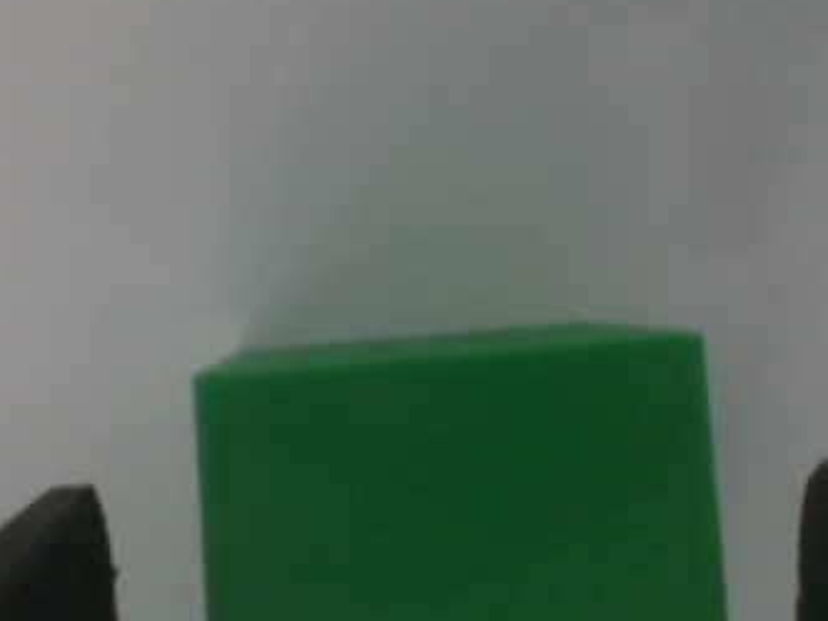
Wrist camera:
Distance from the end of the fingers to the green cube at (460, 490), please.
8 mm
